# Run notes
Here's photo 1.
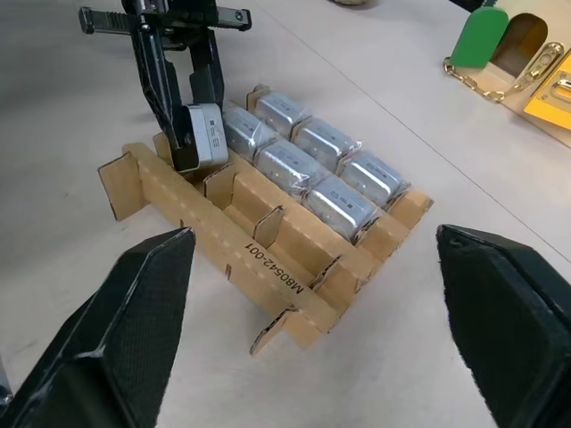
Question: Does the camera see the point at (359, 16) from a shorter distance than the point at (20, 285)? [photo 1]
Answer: No.

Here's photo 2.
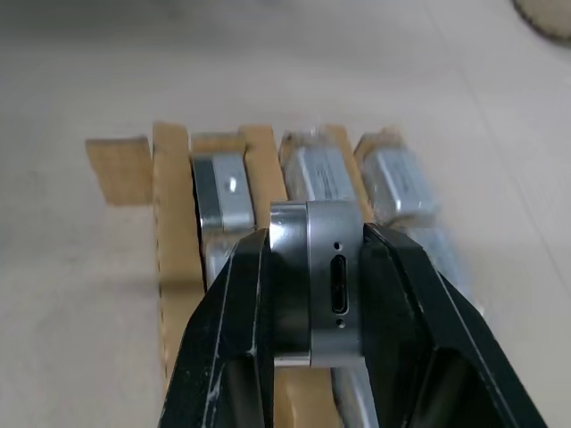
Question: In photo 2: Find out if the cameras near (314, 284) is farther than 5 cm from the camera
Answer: Yes.

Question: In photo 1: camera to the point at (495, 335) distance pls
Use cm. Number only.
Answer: 7.1

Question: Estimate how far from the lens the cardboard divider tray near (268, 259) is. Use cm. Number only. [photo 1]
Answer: 21.0

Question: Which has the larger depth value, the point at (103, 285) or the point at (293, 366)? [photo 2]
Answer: point at (103, 285)

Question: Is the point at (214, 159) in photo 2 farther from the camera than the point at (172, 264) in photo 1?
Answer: Yes.

